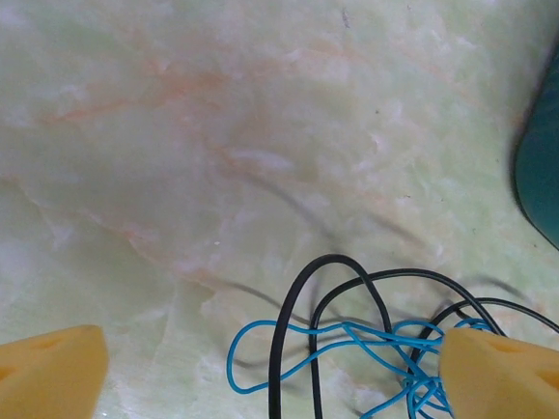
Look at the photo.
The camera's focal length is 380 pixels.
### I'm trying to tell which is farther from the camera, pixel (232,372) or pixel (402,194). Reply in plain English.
Out of pixel (232,372) and pixel (402,194), the one further from the camera is pixel (402,194).

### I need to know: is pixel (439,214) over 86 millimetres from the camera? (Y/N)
Y

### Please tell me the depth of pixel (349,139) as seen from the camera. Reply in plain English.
In this image, the depth of pixel (349,139) is roughly 188 millimetres.

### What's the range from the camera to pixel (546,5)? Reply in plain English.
The camera sees pixel (546,5) at a depth of 259 millimetres.

